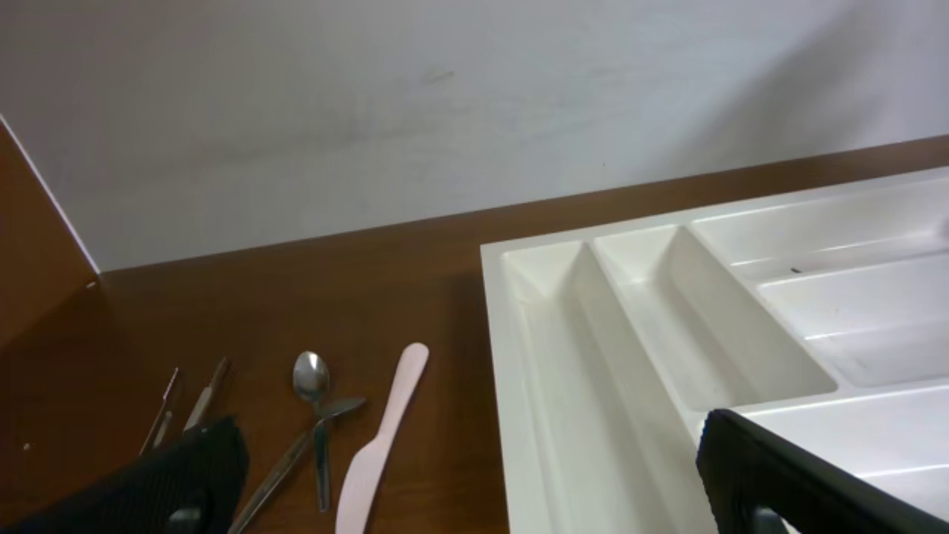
Compared with the spot now at the image centre, does the tray @ (756, 306) slip out of the picture later or earlier when the camera turns right?
[a] later
[b] earlier
a
When laying out callouts, which side of the pink knife @ (364, 473), left or right, is nearer the gripper?
[a] left
[b] right
b
With respect to the spoon @ (312, 373), does a leftward slide of the gripper in the camera image move it away from it or toward it?
[a] away from it
[b] toward it
b
Should the gripper head left in the camera's view if it wants to get sideways closer to the spoon @ (312, 373)?
[a] yes
[b] no
a
Which side of centre would the tray @ (756, 306) appear on in a copy of this photo wrongly mirrored left-to-right twice, right or left?
[a] right
[b] left
a
